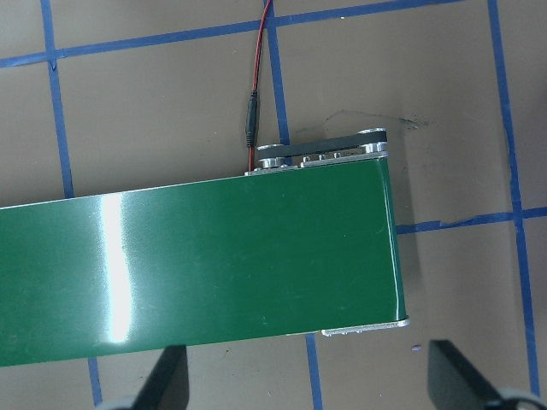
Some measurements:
- the point at x=48, y=396 observed depth: 17.5in
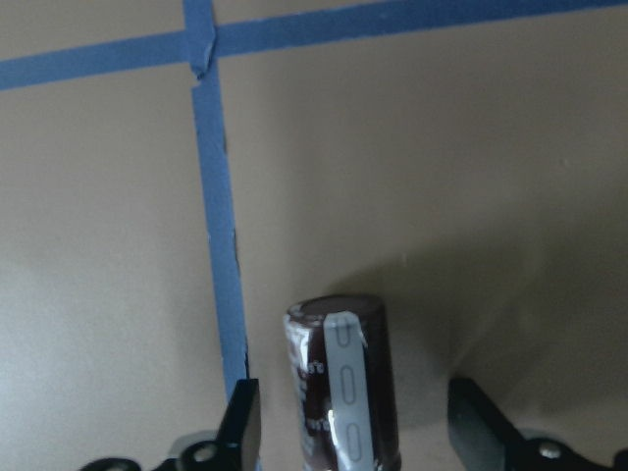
- the point at x=585, y=154 observed depth: 5.1in
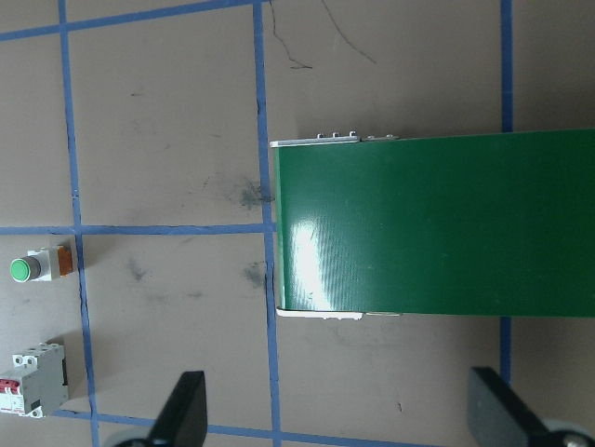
- the point at x=59, y=341 observed depth: 21.4in
